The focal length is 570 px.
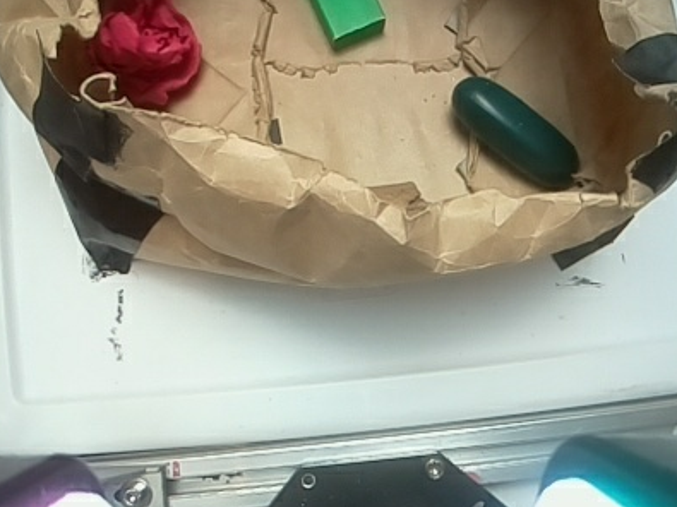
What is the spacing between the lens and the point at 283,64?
1.004ft

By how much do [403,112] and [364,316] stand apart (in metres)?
0.109

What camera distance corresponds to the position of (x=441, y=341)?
0.948ft

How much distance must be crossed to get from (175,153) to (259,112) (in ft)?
0.410

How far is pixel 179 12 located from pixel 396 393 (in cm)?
22.6

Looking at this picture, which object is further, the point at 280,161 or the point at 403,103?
the point at 403,103

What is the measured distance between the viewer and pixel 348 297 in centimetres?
29.1

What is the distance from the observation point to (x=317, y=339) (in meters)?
0.288

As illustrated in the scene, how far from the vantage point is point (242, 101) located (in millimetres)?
302

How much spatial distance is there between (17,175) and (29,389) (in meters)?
0.117

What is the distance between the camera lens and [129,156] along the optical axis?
0.625 ft

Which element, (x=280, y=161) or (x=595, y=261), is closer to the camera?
(x=280, y=161)

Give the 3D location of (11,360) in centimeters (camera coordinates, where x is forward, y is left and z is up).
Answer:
(28.6, 17.4, -5.6)

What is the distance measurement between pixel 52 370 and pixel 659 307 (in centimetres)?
31.8

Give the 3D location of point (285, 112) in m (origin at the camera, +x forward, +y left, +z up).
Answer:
(0.302, 0.028, 0.075)

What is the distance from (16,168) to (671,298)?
0.356 metres

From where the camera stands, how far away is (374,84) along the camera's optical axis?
0.305m

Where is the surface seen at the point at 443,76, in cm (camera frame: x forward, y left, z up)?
(30.5, -5.5, 9.4)

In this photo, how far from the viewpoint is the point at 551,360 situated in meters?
0.288

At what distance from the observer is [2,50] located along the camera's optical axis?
19.8 centimetres
